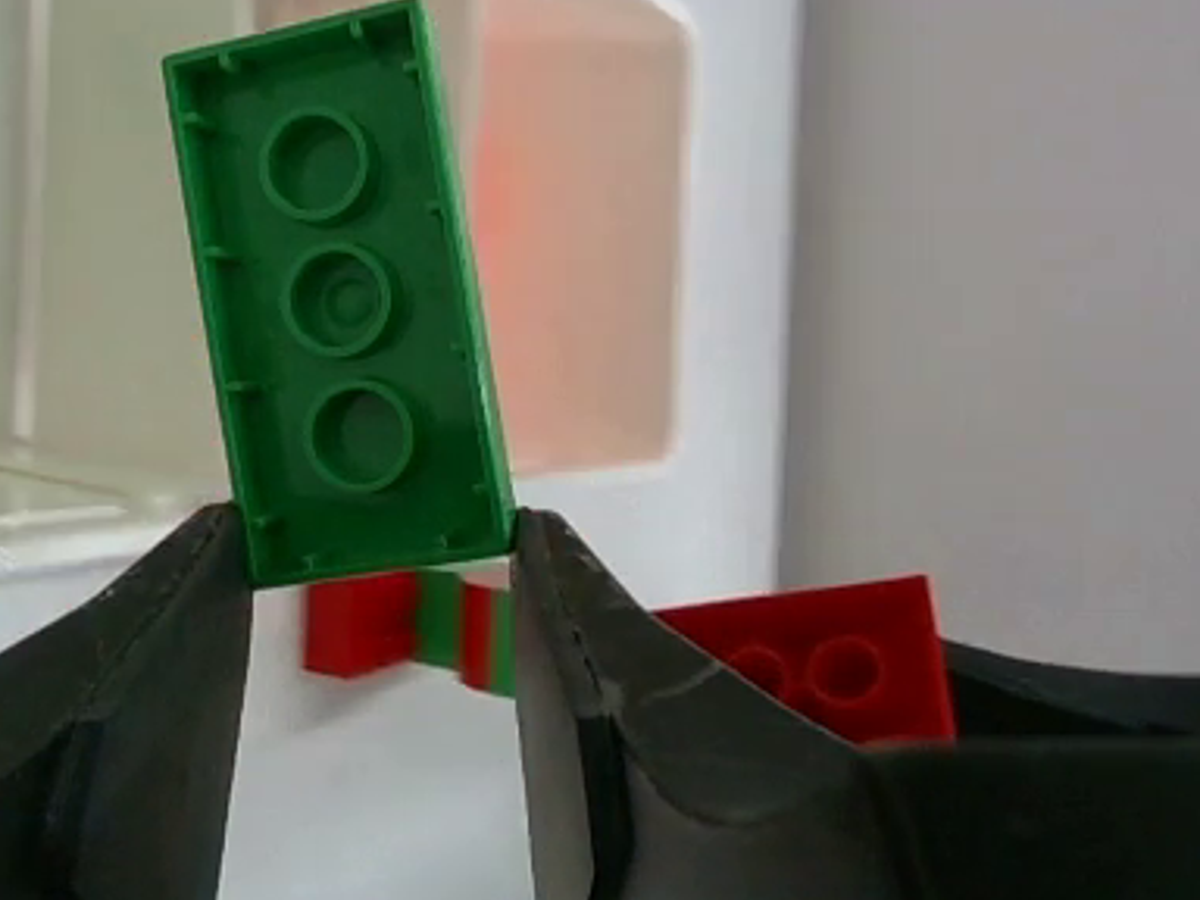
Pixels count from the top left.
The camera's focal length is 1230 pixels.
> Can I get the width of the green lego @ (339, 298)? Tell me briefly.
Somewhere near 3.2 cm.
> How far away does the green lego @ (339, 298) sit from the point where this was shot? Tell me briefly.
It's roughly 14.3 cm from the lens.
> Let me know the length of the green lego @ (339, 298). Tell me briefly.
6.3 cm.
